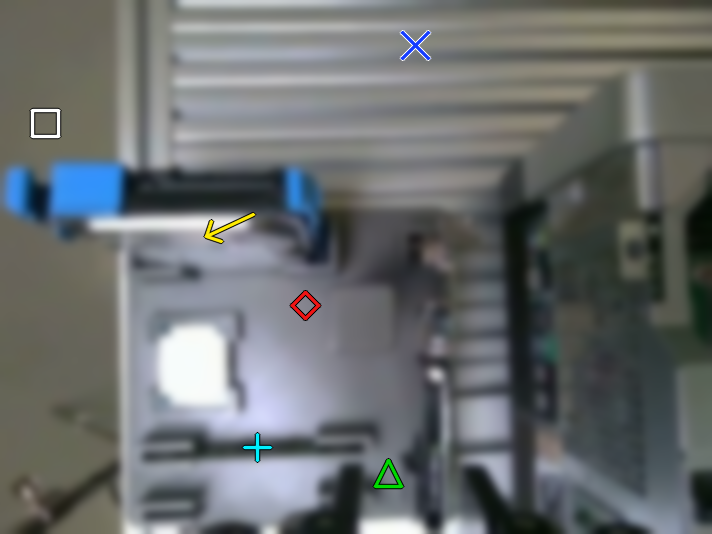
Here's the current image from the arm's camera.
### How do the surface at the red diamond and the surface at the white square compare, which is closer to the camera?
The surface at the red diamond

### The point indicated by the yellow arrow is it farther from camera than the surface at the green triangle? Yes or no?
No

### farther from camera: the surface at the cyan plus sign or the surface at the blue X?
The surface at the blue X

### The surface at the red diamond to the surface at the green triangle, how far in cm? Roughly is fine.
~12 cm

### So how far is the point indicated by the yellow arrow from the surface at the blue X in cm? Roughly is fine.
~24 cm

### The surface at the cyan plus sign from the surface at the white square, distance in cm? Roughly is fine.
~124 cm

